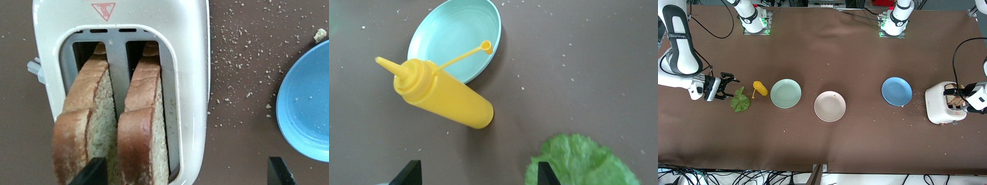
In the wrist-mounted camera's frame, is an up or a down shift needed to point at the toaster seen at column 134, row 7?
Go up.
